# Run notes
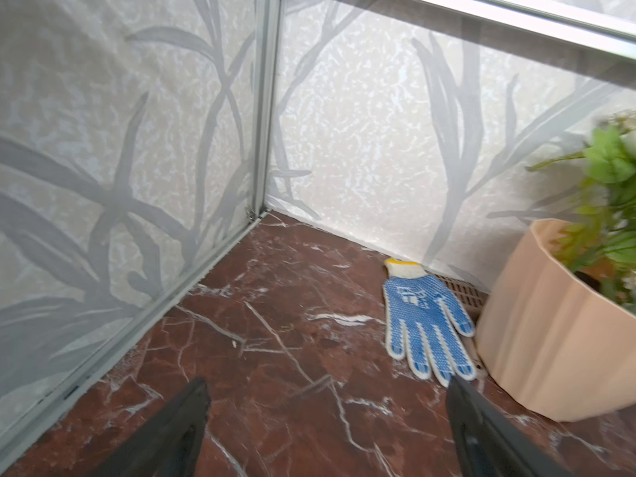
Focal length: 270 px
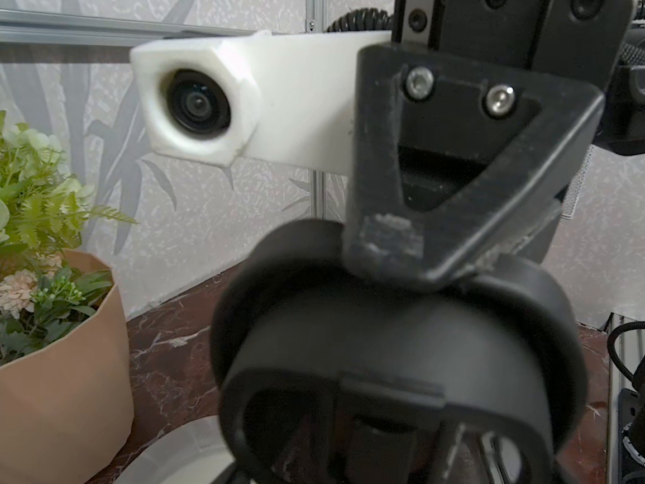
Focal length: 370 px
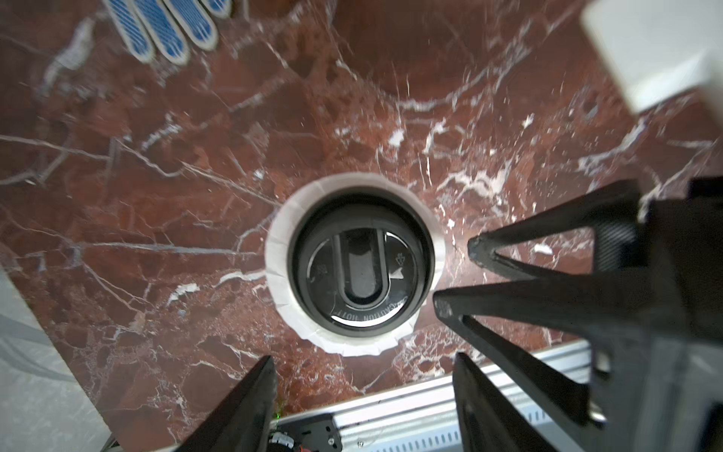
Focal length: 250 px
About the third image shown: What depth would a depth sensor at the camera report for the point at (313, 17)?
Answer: 27.4 cm
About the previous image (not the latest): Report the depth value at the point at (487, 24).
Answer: 10.0 cm
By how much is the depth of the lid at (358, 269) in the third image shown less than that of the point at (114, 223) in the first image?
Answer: 17.9 cm
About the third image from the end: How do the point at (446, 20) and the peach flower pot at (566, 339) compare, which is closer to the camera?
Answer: The peach flower pot at (566, 339)
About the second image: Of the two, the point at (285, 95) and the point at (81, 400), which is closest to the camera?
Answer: The point at (285, 95)
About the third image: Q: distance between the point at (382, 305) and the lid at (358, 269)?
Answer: 2.5 cm
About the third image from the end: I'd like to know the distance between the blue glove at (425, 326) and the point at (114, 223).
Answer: 43.7 cm
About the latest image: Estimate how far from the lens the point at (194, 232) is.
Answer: 32.9 cm
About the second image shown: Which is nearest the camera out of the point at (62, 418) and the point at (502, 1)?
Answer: The point at (502, 1)
